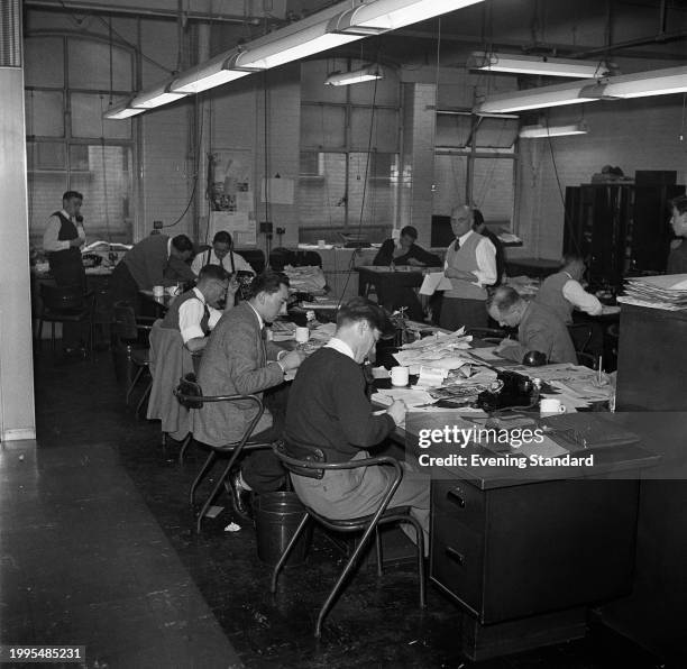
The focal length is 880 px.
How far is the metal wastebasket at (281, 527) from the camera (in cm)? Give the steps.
Opposite edges: (273, 491), (273, 565)
Physical size ≈ 34.5 cm
Size in the image = 565 - 491 = 74 px
Depth = focal length × physical size / size in the image = 880 × 34.5 / 74 = 410.3 cm
